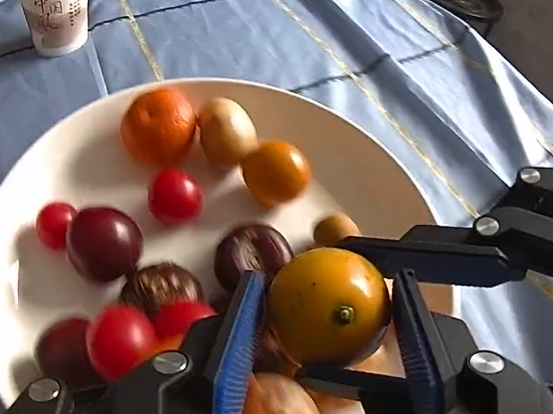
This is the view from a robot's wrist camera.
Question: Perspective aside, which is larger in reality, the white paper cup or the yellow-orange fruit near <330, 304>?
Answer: the white paper cup

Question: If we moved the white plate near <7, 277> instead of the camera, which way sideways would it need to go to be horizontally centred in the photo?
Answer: right

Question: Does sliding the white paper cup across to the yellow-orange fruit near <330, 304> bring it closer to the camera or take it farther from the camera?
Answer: closer

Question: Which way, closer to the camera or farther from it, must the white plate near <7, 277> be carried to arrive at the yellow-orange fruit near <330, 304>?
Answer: closer

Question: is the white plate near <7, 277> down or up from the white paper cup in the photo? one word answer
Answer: down

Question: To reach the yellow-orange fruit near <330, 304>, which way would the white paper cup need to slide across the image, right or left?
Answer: right

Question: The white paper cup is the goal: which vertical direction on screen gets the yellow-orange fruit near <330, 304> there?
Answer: up

